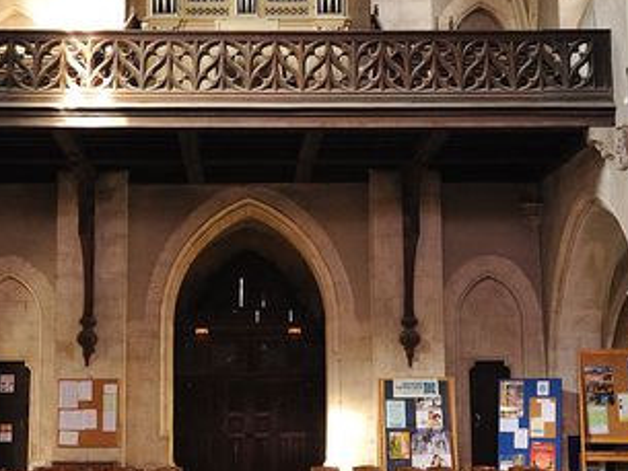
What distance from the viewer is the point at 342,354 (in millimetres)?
20300

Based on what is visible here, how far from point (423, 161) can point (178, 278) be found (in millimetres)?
4254

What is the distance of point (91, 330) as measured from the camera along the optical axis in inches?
779

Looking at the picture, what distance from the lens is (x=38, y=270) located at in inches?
804

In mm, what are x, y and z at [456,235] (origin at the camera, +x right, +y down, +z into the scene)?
(2181, -5, 20757)

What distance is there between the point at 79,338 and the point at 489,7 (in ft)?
26.5

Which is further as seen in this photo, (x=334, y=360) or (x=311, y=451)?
(x=311, y=451)

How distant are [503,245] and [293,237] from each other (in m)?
3.23

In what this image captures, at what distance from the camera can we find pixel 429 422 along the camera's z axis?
19097 millimetres

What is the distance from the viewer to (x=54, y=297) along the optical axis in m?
20.3

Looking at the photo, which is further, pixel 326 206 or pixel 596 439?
pixel 326 206

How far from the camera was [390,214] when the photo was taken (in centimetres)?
2030

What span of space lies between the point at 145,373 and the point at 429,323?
14.2 feet

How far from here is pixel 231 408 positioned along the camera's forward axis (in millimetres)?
24400

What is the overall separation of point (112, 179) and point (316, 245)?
3262 millimetres

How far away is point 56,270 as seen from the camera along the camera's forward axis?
20.2 m

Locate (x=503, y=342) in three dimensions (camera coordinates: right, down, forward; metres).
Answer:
(2.88, 1.63, 20.70)

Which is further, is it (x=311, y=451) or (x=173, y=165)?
(x=311, y=451)

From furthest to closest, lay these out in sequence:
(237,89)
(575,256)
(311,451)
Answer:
(311,451) → (575,256) → (237,89)

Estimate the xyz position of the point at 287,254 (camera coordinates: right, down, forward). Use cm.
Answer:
(-48, 33, 2404)

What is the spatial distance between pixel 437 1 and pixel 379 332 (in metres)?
5.22

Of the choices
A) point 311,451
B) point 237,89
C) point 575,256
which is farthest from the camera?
point 311,451

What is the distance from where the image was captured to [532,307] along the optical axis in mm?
20630
